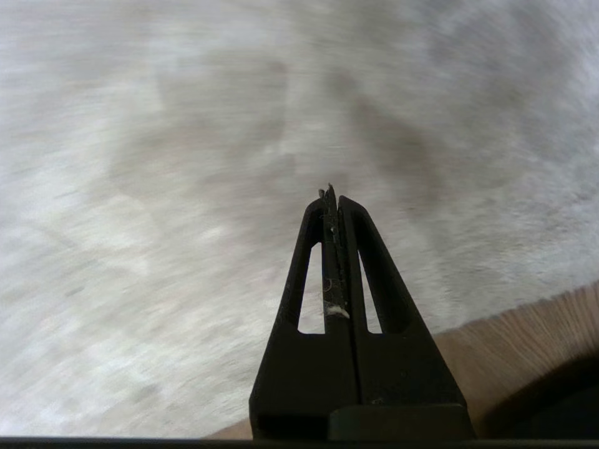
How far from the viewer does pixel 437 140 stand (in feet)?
0.823

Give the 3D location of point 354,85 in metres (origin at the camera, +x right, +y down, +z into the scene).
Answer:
(0.030, -0.078, 0.227)

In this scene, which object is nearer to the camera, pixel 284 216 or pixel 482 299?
pixel 284 216

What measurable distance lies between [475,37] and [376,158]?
8.4 cm

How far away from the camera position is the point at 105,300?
309 mm

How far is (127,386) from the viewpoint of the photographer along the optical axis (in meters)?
0.382

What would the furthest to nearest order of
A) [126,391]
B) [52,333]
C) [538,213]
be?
[126,391] → [52,333] → [538,213]

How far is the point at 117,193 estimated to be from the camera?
253mm

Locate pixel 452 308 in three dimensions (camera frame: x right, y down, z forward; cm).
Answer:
(13.3, 7.3, 35.1)

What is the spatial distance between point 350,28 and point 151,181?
145 mm

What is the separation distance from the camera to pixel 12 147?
229mm

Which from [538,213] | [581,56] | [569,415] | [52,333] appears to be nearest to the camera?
[581,56]

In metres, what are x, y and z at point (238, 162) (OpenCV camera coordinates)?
(-0.037, -0.038, 0.250)

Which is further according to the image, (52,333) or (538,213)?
(52,333)

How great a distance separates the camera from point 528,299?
363mm

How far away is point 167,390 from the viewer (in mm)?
391

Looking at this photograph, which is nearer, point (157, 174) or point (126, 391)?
point (157, 174)

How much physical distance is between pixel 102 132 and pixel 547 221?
30.2 centimetres

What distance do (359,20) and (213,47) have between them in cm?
7.6

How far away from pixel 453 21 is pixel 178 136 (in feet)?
0.530

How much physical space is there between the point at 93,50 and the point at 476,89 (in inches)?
8.16

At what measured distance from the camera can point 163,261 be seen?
0.291 metres

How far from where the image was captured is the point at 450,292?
1.104 feet
